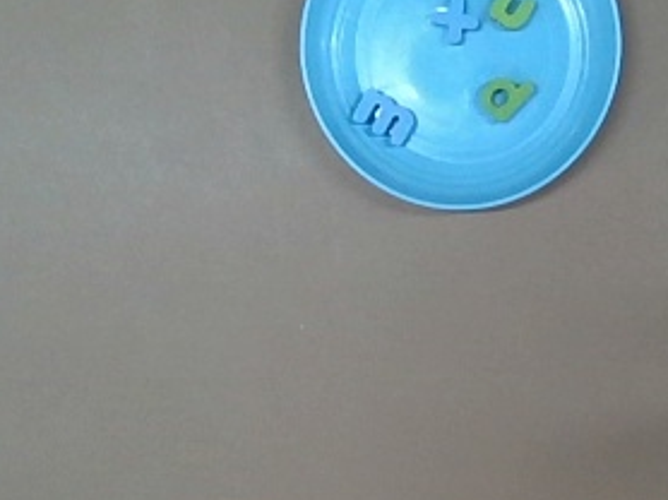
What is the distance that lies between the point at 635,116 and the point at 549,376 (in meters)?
0.18

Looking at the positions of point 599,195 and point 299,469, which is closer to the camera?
point 599,195

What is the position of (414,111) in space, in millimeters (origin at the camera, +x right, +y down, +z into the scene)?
(53, -88, 613)

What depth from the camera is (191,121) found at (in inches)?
25.25

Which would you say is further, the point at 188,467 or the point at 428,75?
the point at 188,467

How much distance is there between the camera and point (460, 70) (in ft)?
1.99

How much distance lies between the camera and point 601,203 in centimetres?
60.1

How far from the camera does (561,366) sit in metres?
0.61

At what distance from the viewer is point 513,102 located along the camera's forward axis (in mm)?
600

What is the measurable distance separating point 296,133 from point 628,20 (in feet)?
0.74

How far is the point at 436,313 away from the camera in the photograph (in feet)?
2.04

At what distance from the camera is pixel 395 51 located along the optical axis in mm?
612

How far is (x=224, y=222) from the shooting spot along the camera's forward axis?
64.1cm

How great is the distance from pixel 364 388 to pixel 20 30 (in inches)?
12.76

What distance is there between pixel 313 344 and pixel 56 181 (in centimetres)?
20.2

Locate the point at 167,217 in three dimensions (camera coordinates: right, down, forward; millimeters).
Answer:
(-109, -20, 647)

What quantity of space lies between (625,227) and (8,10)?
0.43 meters

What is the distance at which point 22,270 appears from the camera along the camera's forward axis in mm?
664

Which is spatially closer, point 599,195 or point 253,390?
point 599,195

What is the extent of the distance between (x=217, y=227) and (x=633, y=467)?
0.33 metres

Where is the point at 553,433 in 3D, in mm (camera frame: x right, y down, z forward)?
(149, 125, 613)
